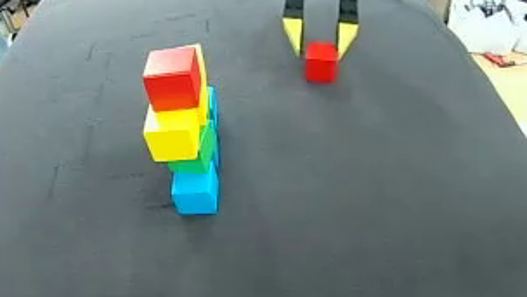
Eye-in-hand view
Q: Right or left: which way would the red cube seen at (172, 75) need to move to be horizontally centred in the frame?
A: right
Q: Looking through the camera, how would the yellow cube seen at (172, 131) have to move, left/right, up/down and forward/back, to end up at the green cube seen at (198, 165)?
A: 1.2 cm to the right, then 1.9 cm down, then 3.9 cm forward
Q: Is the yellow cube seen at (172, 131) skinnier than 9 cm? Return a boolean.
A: true
